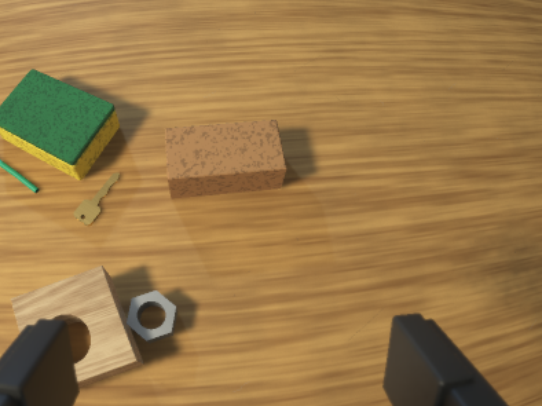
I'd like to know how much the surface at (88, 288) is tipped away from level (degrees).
0 degrees.
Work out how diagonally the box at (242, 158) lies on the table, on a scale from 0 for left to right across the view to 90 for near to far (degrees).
9 degrees.
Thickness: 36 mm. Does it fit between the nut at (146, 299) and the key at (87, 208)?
Yes.
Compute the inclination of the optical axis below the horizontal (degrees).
65 degrees.
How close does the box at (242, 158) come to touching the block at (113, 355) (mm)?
79 mm.
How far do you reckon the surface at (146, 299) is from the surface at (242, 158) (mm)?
126 mm.
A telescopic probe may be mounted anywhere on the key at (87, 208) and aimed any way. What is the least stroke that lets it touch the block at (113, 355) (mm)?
46 mm.
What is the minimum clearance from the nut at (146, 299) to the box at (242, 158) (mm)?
79 mm.
